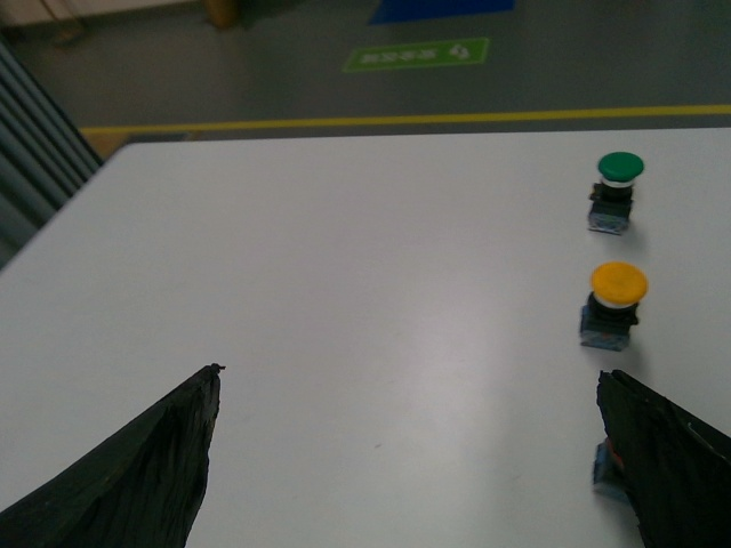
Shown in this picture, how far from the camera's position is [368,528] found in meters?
0.337

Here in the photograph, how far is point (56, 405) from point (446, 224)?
470mm

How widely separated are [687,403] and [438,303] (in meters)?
0.216

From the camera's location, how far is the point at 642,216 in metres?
0.456

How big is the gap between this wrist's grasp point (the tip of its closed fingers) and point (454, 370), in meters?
0.314

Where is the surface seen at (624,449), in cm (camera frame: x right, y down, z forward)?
(5.3, 3.5, 9.2)

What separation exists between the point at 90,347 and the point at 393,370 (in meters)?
0.366

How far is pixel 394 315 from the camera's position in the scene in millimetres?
454

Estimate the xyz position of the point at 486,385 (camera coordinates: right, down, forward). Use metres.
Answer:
(0.102, 0.089, 0.385)

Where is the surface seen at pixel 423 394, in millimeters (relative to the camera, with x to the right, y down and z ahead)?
(50, 99, 394)

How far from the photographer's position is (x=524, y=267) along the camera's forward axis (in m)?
0.452

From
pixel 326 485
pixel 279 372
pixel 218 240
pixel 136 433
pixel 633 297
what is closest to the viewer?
pixel 136 433

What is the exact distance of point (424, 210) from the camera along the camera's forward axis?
1.774 feet

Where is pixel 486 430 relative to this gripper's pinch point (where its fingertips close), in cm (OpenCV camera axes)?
(8.8, 9.8, 26.0)

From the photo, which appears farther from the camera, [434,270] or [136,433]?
[434,270]

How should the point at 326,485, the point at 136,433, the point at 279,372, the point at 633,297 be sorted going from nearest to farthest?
the point at 136,433
the point at 633,297
the point at 326,485
the point at 279,372

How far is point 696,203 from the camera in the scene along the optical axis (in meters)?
0.451

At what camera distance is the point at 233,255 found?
0.573 meters

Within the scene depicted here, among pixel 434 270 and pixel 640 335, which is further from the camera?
pixel 434 270

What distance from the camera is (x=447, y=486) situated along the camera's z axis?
0.341 metres

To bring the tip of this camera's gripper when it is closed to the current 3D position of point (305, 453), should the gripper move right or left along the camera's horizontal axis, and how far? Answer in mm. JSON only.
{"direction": "left", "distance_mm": 59}

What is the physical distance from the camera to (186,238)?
24.38 inches

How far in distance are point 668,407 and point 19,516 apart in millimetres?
105

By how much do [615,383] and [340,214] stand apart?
1.626 feet

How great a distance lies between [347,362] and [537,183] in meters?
0.301

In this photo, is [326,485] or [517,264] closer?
[326,485]

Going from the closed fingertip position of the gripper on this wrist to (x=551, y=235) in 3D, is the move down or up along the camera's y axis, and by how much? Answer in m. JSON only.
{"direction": "up", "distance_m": 0.068}
